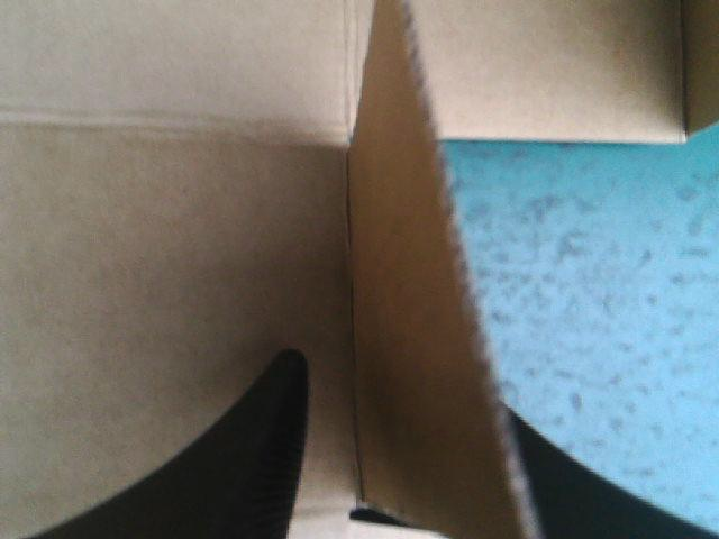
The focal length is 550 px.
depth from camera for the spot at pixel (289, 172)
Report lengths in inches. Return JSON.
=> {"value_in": 5.9}
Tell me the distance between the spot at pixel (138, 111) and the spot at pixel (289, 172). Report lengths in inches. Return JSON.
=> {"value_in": 1.6}
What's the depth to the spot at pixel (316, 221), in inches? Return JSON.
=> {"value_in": 5.9}
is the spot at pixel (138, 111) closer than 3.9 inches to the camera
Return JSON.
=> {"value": false}
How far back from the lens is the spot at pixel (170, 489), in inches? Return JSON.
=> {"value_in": 2.8}
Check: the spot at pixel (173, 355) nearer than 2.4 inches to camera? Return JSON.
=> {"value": false}
